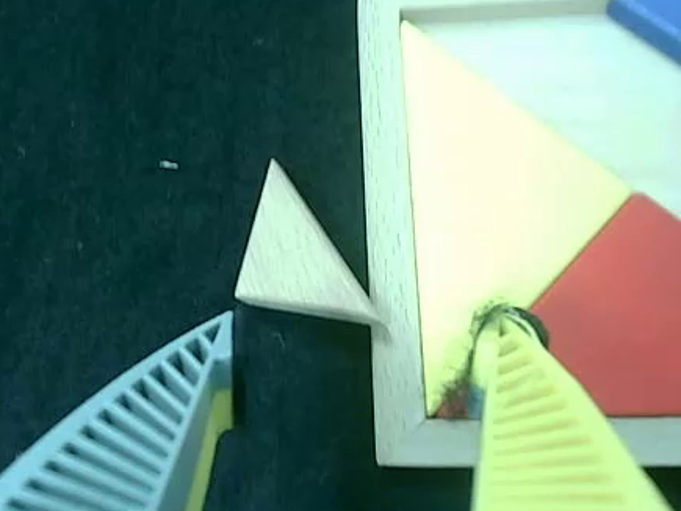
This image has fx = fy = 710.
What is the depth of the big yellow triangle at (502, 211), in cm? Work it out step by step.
Real size ~ 4.5 cm
Opposite edges: (414, 217), (622, 203)
Size in the image = sqrt((622 - 414)**2 + (217 - 203)**2) = 208 px
Depth = focal length * real size / size in the image = 710 * 4.5 / 208 = 15.4 cm
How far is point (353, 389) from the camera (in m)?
0.155
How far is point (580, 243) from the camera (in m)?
0.156
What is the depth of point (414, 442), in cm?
14.6
